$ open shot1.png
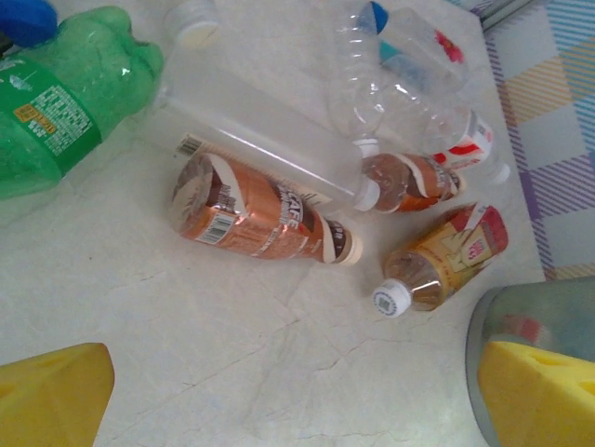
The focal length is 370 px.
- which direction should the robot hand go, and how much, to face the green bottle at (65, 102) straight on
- 118mm to the left, then 47mm up.
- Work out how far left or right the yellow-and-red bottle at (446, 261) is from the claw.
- 141mm to the right.
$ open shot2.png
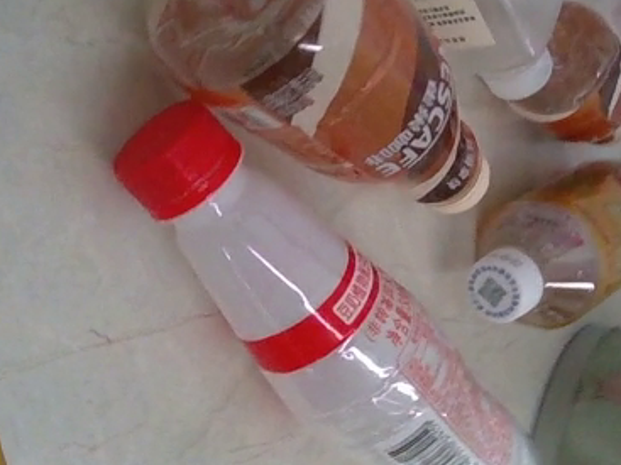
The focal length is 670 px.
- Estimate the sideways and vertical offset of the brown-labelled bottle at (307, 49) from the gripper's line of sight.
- 6mm to the left, then 39mm up.
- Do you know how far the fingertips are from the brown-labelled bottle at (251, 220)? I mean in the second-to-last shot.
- 147mm.
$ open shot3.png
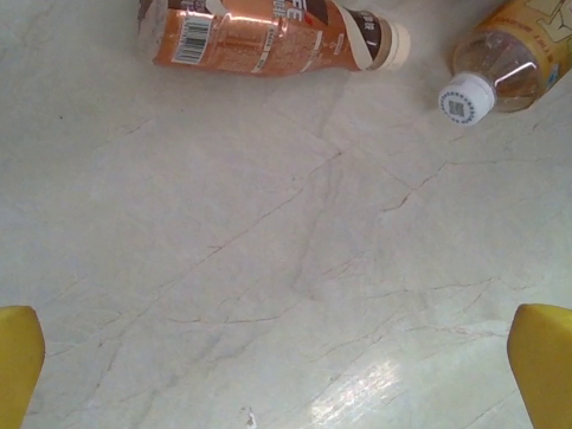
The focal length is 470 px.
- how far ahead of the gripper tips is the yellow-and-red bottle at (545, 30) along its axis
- 226mm.
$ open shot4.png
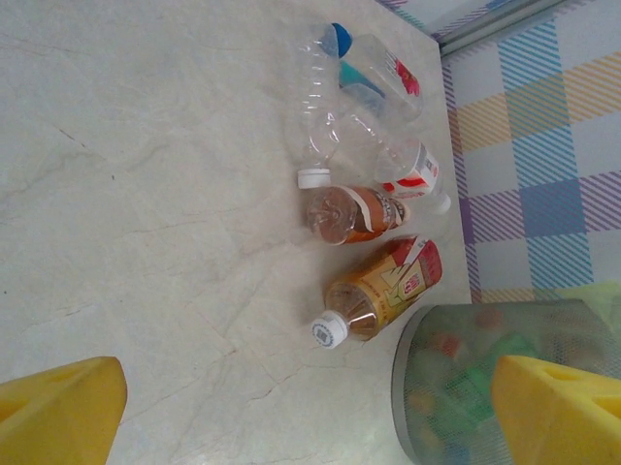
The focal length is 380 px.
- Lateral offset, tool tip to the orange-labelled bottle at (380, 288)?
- 73mm to the right.
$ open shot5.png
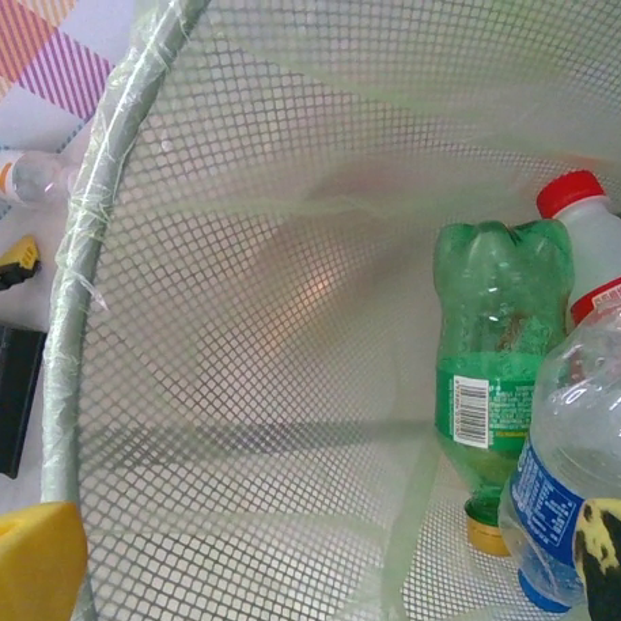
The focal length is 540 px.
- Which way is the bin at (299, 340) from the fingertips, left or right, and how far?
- 10mm to the left.
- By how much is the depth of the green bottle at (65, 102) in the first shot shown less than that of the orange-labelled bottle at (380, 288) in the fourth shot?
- 179mm.
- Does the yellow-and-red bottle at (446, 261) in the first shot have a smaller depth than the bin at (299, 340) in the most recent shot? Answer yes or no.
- No.
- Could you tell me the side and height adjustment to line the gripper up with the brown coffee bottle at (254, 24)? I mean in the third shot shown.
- 9mm to the left, then 30mm up.
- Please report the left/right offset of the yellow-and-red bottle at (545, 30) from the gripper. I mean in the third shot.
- 172mm to the right.
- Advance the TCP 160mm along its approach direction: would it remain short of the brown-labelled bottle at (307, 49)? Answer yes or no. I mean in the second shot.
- No.
